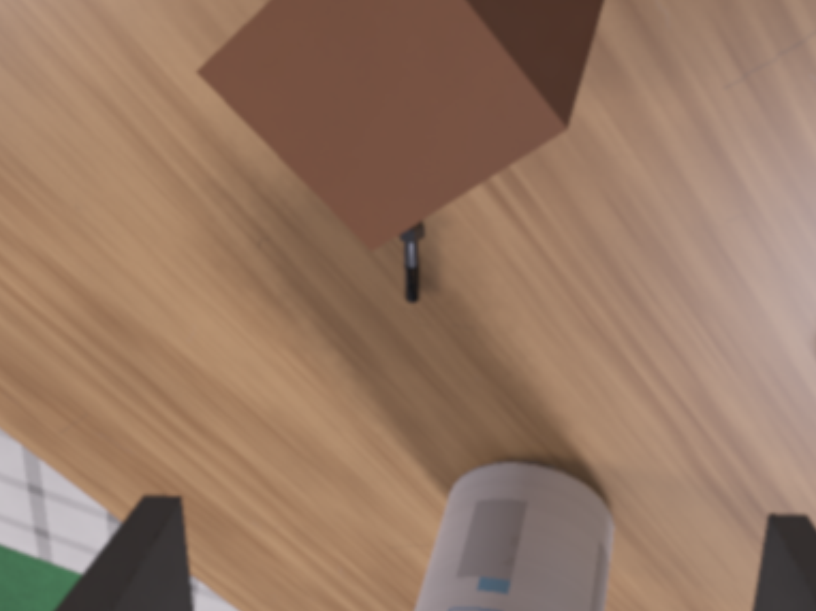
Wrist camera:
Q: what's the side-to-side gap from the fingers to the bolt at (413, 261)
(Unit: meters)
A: That's 0.017 meters to the left.
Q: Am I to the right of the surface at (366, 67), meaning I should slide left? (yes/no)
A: yes
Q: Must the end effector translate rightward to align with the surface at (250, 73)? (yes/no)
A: no
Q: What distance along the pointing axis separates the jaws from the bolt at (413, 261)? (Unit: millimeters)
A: 97 millimeters in the pointing direction.
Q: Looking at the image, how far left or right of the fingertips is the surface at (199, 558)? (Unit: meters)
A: About 0.115 meters to the left.
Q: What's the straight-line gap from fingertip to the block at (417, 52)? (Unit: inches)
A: 3.0 inches away.
